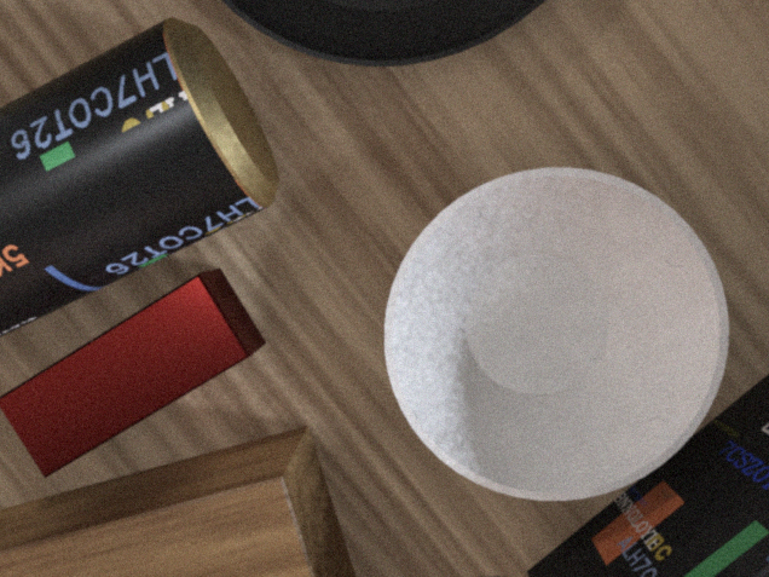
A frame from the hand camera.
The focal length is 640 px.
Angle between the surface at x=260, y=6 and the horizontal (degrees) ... 25 deg
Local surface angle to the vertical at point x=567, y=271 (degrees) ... 90 deg
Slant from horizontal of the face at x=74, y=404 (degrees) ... 0 deg
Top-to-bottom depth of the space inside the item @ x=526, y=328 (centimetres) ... 2.2 centimeters
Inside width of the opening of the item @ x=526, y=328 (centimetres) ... 8.5 centimeters
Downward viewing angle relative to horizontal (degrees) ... 83 deg
